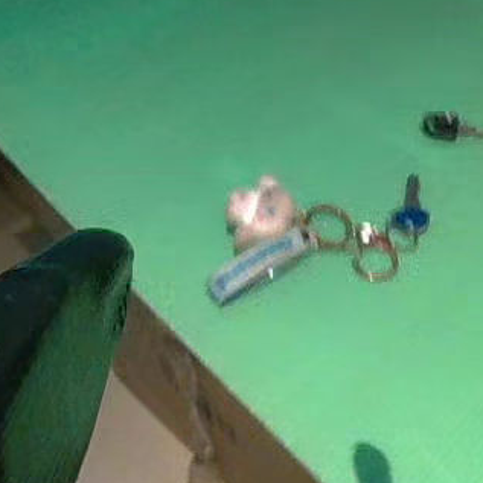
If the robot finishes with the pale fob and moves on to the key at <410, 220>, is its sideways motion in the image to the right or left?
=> right
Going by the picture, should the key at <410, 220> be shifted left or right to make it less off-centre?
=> left
